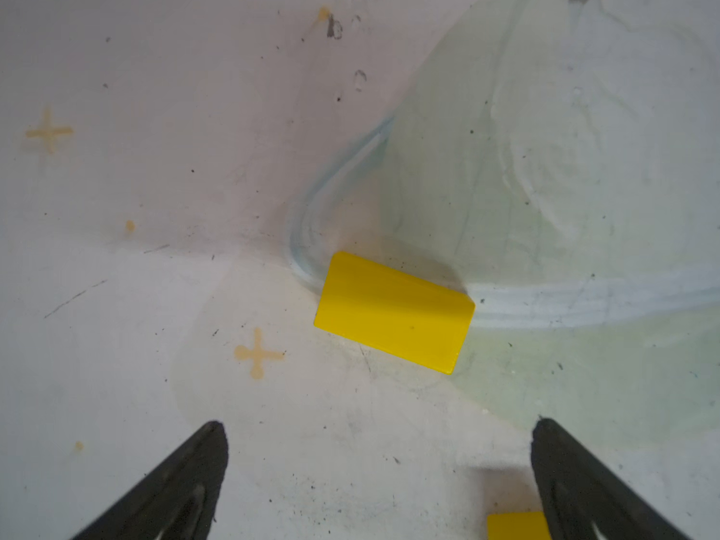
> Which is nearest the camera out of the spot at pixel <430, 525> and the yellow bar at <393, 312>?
The yellow bar at <393, 312>
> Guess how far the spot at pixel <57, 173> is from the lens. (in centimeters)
16 cm
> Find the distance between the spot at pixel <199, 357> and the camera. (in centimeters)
17 cm
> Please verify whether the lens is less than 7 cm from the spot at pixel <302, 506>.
Nope
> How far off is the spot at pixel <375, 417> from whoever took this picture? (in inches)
6 in
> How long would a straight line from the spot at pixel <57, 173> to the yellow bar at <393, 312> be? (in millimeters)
169 mm
